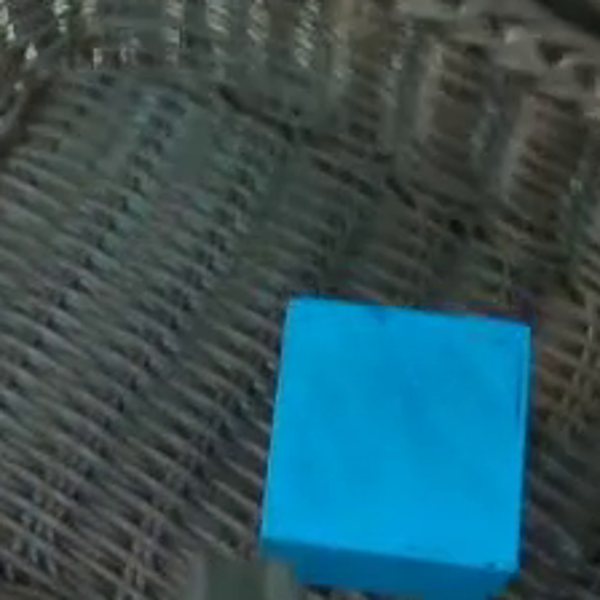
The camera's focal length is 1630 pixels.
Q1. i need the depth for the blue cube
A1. Approximately 319 mm.

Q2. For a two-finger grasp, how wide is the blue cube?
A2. Approximately 48 mm.

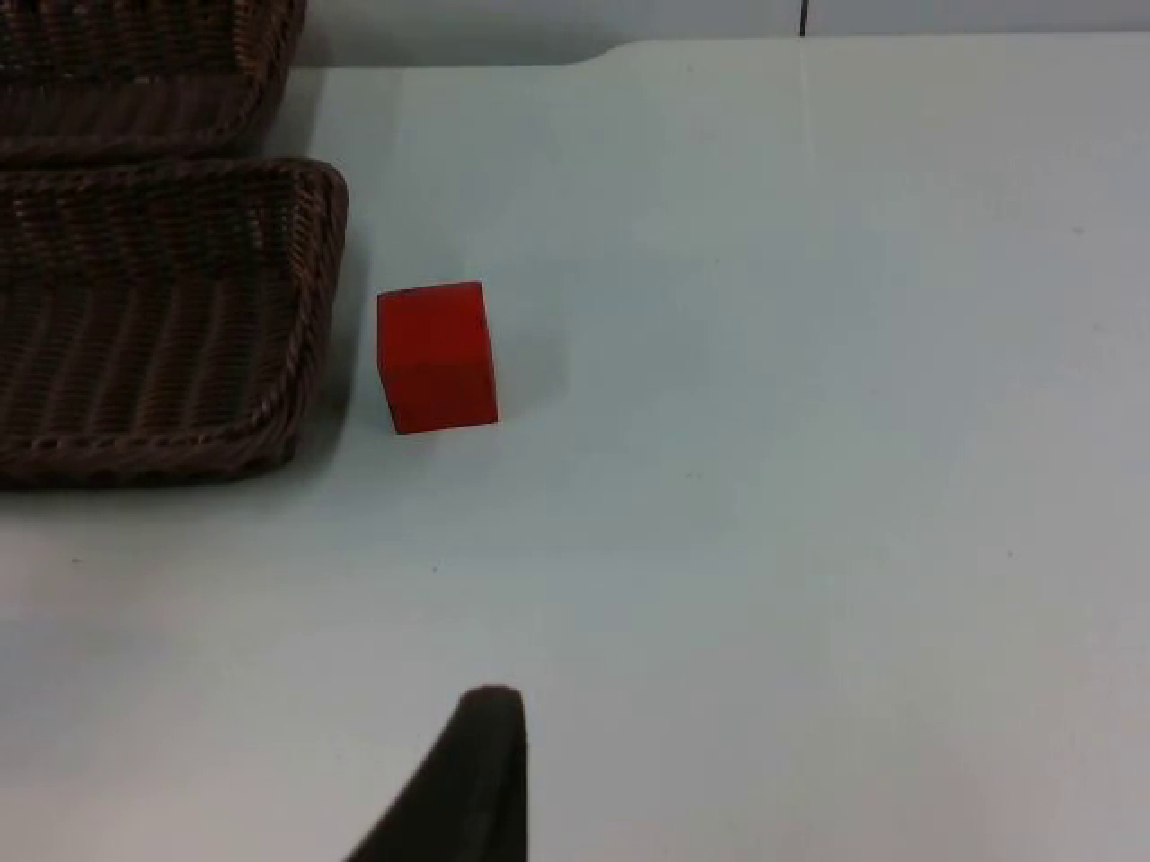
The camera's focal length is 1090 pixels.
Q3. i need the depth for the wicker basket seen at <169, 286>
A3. Approximately 576 mm.

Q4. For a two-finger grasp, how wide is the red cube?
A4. Approximately 50 mm.

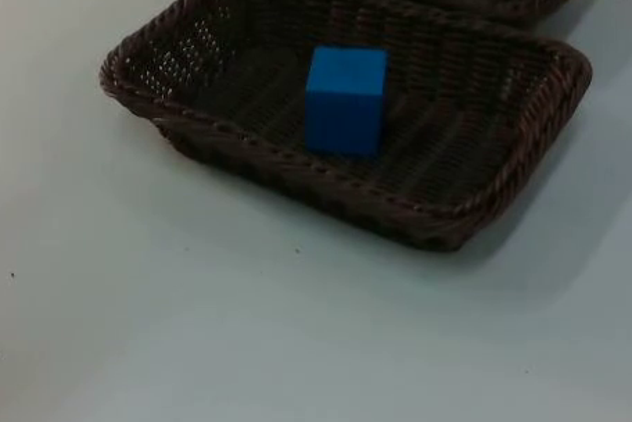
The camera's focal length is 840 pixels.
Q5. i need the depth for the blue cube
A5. Approximately 543 mm.

